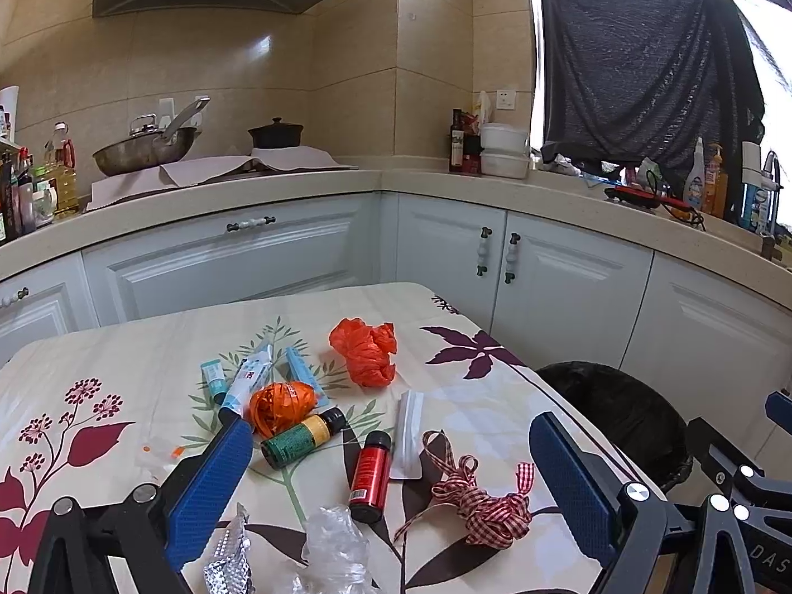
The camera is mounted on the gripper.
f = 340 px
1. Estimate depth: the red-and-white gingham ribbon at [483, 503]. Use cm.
18.5 centimetres
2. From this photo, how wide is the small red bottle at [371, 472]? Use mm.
23 millimetres
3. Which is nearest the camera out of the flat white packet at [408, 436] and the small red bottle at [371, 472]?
the small red bottle
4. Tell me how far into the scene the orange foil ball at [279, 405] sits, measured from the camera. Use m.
0.249 metres
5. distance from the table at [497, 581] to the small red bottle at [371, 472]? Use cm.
10.9 centimetres
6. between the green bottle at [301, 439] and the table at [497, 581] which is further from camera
the green bottle
